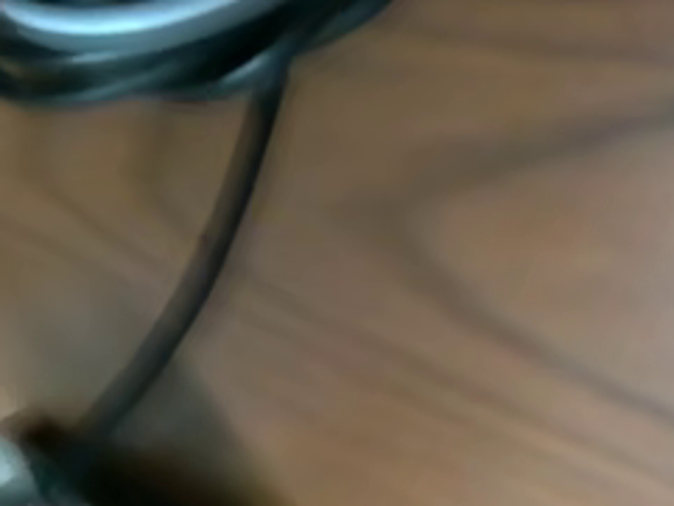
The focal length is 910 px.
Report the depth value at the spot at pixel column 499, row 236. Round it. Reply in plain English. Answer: The spot at pixel column 499, row 236 lies at roughly 20 cm from the camera.
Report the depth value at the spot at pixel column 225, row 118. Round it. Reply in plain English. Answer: The spot at pixel column 225, row 118 lies at roughly 26 cm from the camera.
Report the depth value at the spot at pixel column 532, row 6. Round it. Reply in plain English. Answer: The spot at pixel column 532, row 6 lies at roughly 17 cm from the camera.
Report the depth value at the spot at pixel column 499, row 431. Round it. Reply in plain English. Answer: The spot at pixel column 499, row 431 lies at roughly 23 cm from the camera.
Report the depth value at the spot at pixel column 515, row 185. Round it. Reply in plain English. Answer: The spot at pixel column 515, row 185 lies at roughly 19 cm from the camera.
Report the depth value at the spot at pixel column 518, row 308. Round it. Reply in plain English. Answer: The spot at pixel column 518, row 308 lies at roughly 21 cm from the camera.
